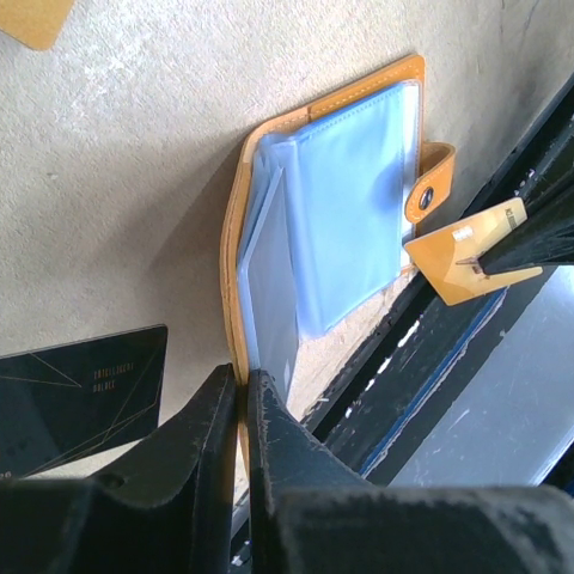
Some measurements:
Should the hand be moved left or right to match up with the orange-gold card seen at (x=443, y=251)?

right

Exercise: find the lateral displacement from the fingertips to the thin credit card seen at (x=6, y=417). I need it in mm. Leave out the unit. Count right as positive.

-78

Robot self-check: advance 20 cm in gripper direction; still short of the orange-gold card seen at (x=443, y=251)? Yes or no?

No.

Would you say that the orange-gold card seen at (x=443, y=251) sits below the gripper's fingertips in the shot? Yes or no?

No.

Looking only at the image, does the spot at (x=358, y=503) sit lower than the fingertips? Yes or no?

Yes.

